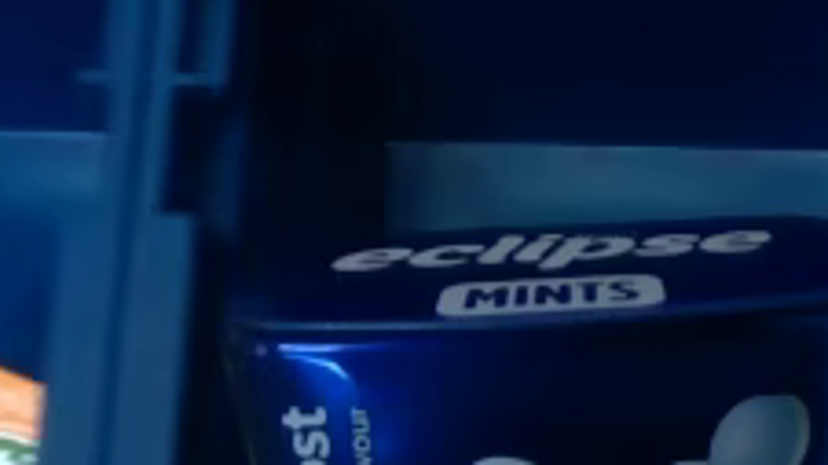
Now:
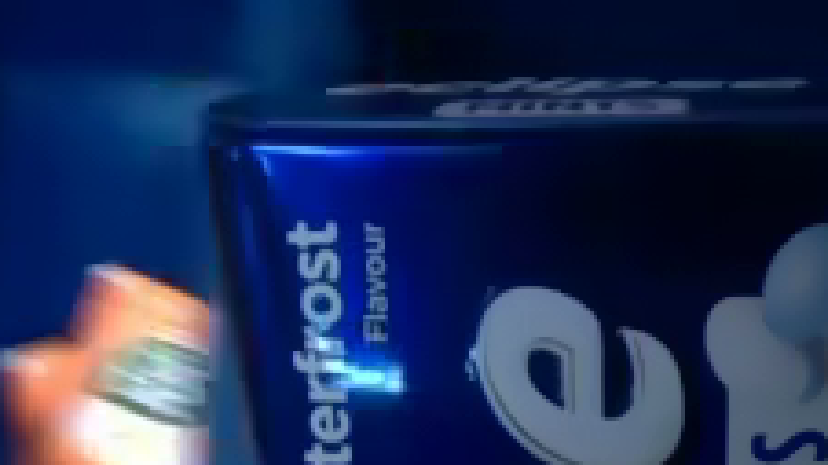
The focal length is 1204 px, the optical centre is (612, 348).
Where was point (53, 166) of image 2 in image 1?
out of view
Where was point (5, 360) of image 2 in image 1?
out of view
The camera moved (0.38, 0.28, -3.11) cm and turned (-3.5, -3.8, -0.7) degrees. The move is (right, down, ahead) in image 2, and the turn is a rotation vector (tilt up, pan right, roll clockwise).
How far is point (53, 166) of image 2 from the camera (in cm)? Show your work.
In image 1: out of view, so can't triangulate
Estimated depth ~ 23.9 cm
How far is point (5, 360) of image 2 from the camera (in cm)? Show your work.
In image 1: out of view, so can't triangulate
Estimated depth ~ 23.0 cm
